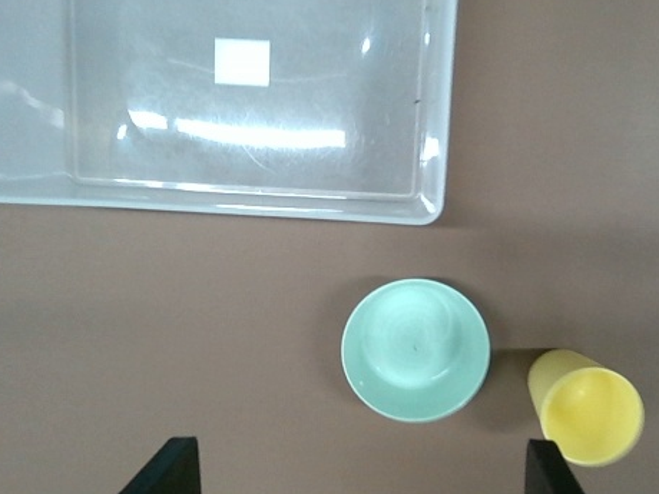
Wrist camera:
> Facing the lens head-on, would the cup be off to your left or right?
left
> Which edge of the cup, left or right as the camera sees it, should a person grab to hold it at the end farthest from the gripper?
right
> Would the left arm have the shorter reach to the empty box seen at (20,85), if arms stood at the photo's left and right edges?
yes
